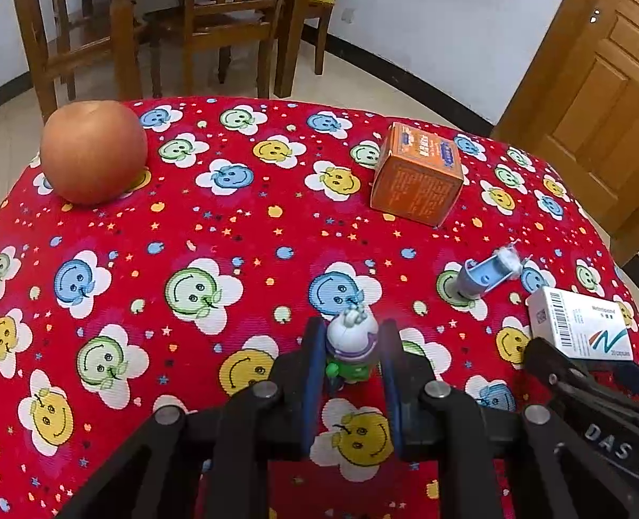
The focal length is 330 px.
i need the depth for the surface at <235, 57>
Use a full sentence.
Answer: The surface at <235, 57> is at a depth of 1.587 meters.
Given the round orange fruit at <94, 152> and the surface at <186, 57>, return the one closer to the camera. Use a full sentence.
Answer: Looking at the round orange fruit at <94, 152> and the surface at <186, 57>, what sits nearer the lens is the round orange fruit at <94, 152>.
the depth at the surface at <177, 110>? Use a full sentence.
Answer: By my estimate, the surface at <177, 110> is 0.243 meters from the camera.
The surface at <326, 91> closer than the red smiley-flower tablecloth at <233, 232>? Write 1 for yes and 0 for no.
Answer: 0
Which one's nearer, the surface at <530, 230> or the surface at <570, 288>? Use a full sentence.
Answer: From the camera's viewpoint, the closer of the surface at <530, 230> and the surface at <570, 288> is the surface at <570, 288>.
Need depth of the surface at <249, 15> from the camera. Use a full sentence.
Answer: The depth at the surface at <249, 15> is 0.890 meters.
